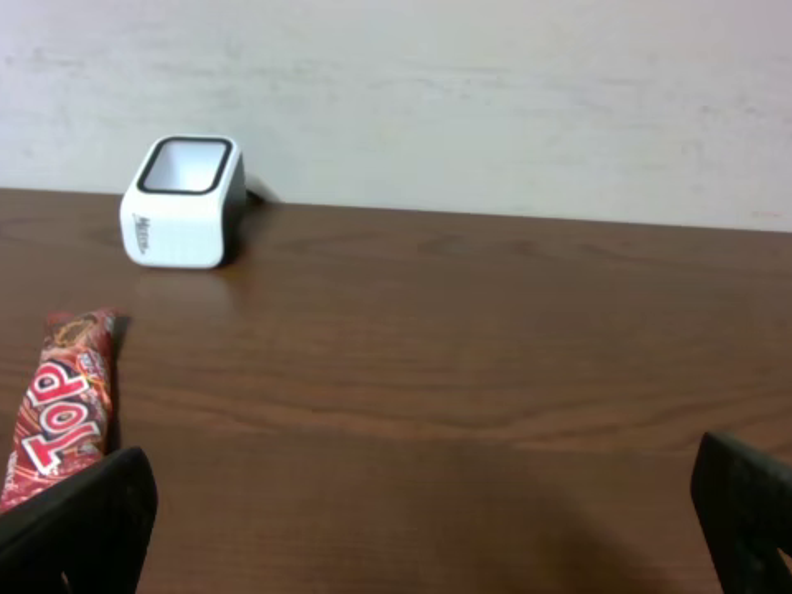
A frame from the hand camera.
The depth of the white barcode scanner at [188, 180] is 48 centimetres.
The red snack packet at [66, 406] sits 30 centimetres from the camera.
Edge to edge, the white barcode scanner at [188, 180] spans 9 centimetres.
